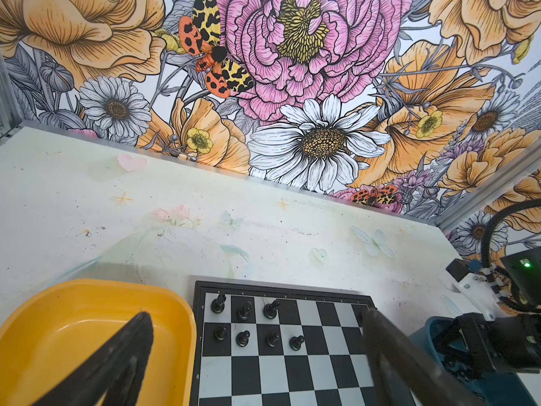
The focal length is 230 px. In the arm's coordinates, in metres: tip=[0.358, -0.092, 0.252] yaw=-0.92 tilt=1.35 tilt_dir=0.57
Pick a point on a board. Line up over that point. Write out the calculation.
Board: at (257, 374)
Spot straight below the gripper: below the image
Gap right in the image ≈ 0.081 m
Gap up in the image ≈ 0.040 m
Image right, in the arm's axes = (cos(yaw), sin(yaw)) = (cos(-0.92), sin(-0.92)) = (0.606, -0.796)
Image up, in the arm's axes = (-sin(yaw), cos(yaw)) = (0.796, 0.606)
Move = gap right × image right + gap up × image up = 0.081 × (0.606, -0.796) + 0.040 × (0.796, 0.606) = (0.081, -0.040) m
New position = tip + move = (0.358, -0.092) + (0.081, -0.040) = (0.439, -0.132) m
Length of the move = √(0.081² + (-0.040)²) = 0.090 m
Lined up before moving (within 0.02 m)? 0.090 ≥ 0.02, so no
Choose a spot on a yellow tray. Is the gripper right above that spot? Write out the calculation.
Yellow tray: at (59, 327)
Spot straight below the gripper: below the image
Gap right in the image ≈ -0.144 m
Gap up in the image ≈ 0.065 m
Image right, in the arm's axes = (cos(yaw), sin(yaw)) = (cos(-0.92), sin(-0.92)) = (0.606, -0.796)
Image up, in the arm's axes = (-sin(yaw), cos(yaw)) = (0.796, 0.606)
Move = gap right × image right + gap up × image up = -0.144 × (0.606, -0.796) + 0.065 × (0.796, 0.606) = (-0.036, 0.154) m
New position = tip + move = (0.358, -0.092) + (-0.036, 0.154) = (0.322, 0.062) m
Length of the move = √((-0.036)² + 0.154²) = 0.158 m
Lined up (within 0.02 m)? 0.158 ≥ 0.02, so no
